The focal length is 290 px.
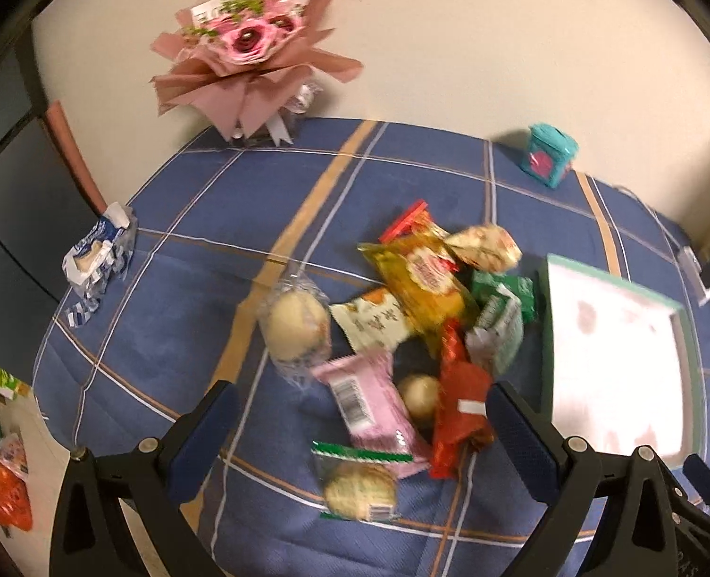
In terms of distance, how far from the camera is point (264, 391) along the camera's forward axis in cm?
23.3

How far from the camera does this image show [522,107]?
1.254 ft

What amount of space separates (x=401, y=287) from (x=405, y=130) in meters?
0.377

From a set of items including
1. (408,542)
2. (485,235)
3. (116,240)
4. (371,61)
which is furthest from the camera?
(371,61)

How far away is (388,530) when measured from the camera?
0.163m

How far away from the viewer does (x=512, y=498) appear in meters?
0.165

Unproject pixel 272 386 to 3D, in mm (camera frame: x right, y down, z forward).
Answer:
(-72, 84, 235)

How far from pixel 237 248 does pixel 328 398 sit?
0.209 metres

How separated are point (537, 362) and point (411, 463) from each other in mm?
156

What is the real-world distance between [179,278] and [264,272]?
0.119m

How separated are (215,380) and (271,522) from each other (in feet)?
0.454

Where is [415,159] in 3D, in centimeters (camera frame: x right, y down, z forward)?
(9.3, -20.1, 41.3)

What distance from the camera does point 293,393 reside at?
0.231 metres

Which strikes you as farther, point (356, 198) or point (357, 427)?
point (356, 198)

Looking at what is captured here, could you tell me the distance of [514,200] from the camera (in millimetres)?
355

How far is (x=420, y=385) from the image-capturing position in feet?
0.657

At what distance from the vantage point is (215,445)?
7.8 centimetres

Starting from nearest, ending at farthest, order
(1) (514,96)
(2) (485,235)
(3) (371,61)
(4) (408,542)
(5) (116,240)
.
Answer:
(4) (408,542) < (2) (485,235) < (5) (116,240) < (1) (514,96) < (3) (371,61)

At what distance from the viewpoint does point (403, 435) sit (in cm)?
18.1

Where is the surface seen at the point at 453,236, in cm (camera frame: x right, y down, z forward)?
(8.9, -4.7, 24.9)

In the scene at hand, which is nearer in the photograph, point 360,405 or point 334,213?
point 360,405

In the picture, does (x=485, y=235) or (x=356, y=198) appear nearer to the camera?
(x=485, y=235)

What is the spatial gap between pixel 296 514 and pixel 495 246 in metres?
0.278
